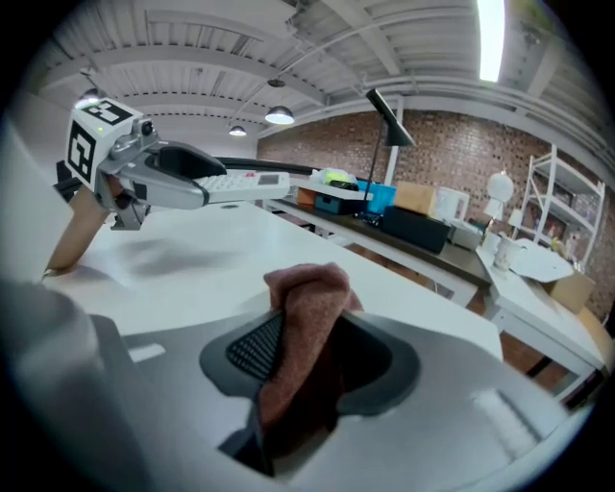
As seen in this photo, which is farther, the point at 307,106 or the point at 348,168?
the point at 307,106

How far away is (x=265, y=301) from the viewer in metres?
0.14

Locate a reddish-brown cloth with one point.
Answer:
(306,308)

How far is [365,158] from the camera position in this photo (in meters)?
2.42

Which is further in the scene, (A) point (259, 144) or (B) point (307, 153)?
(A) point (259, 144)

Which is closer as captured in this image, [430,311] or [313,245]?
[430,311]

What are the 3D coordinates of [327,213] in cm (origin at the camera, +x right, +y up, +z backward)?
(7.3, 10.5, -57.2)

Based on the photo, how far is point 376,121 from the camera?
6.756ft

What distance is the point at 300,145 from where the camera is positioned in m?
3.59

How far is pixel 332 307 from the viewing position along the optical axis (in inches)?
3.25

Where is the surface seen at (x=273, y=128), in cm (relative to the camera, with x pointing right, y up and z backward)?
(-121.5, 382.9, -418.9)

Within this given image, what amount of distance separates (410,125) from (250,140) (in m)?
5.57

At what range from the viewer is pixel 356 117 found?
2.29 m

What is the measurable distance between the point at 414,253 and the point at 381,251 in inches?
4.22

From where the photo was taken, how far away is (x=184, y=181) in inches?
4.25

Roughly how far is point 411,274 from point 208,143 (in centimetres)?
673.8

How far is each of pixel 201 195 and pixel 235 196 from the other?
0.04 m

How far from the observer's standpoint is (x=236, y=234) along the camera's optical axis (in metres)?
0.28
